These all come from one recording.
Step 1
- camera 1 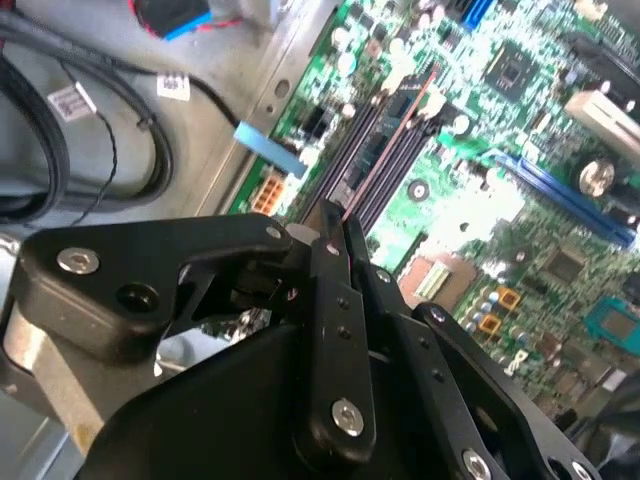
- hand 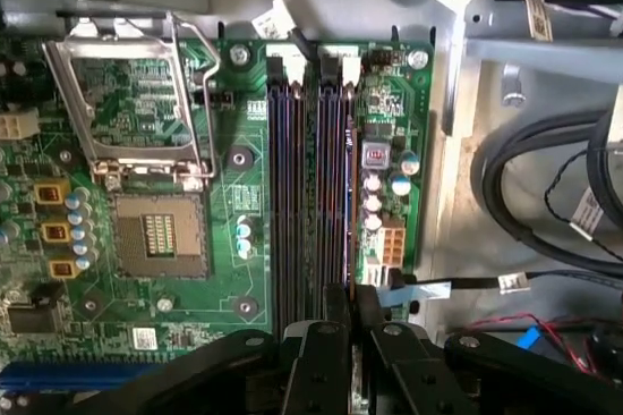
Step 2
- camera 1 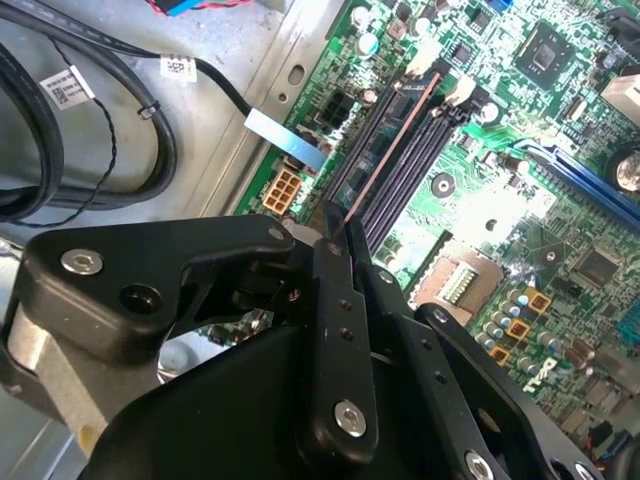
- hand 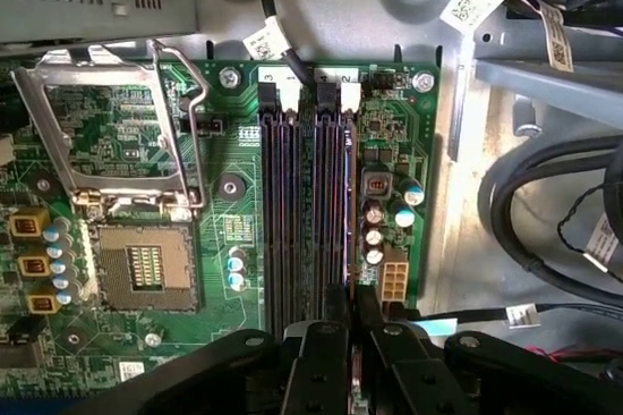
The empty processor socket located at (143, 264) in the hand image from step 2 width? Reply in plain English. 4.0 cm wide.
